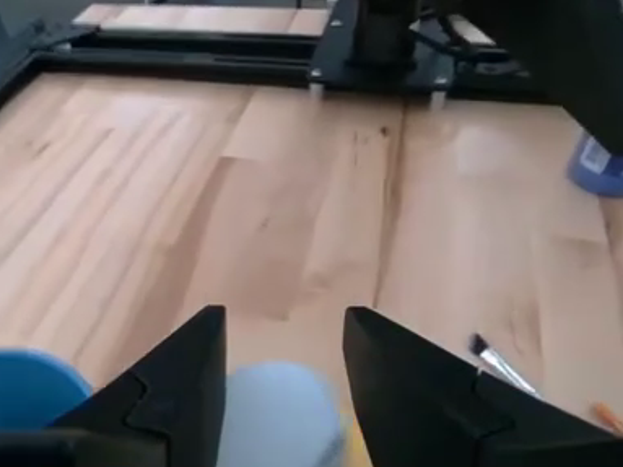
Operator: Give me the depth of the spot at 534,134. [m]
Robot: 0.448 m
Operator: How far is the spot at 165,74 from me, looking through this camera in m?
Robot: 0.525 m
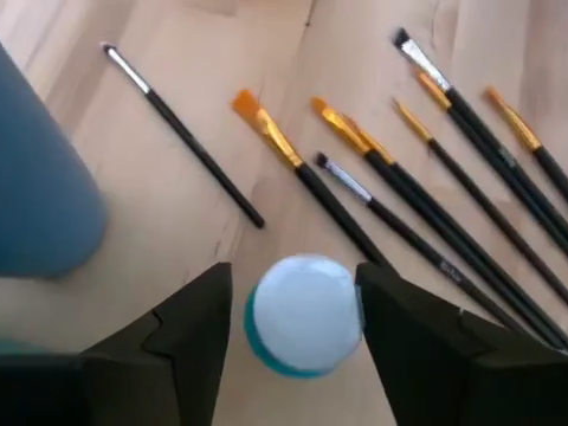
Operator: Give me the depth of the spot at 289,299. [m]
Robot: 0.088 m
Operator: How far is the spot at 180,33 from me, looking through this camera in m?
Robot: 0.239 m
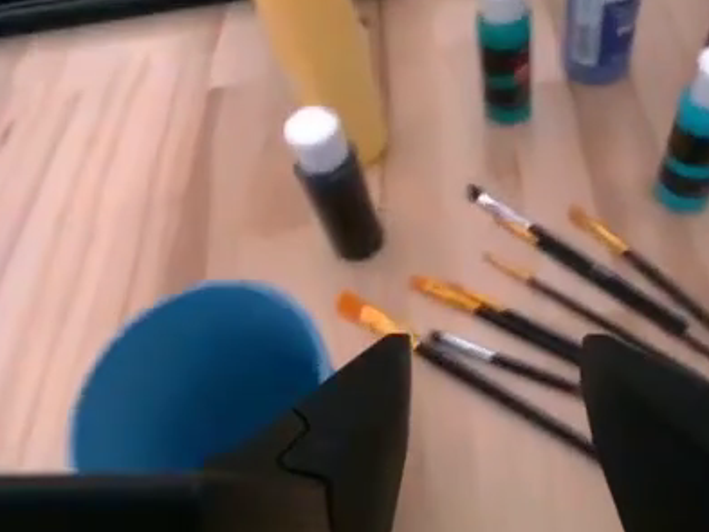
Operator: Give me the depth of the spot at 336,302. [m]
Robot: 0.348 m
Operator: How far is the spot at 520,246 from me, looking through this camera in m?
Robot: 0.337 m
